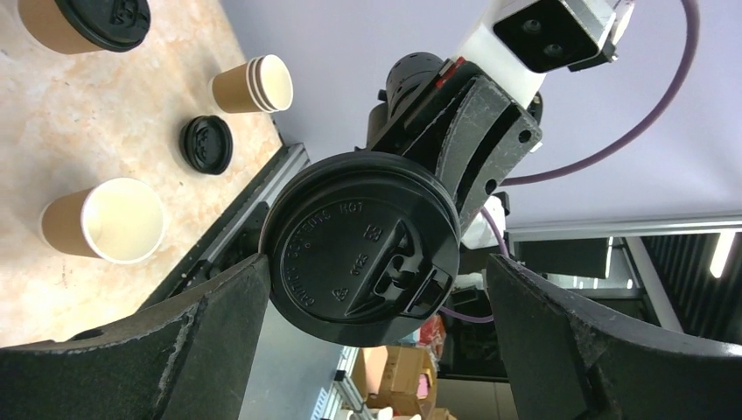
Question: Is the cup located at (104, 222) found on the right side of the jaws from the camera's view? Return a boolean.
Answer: False

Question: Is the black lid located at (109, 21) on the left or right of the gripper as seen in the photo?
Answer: Left.

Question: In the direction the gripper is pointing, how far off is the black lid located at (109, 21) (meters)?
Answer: 0.302 metres.

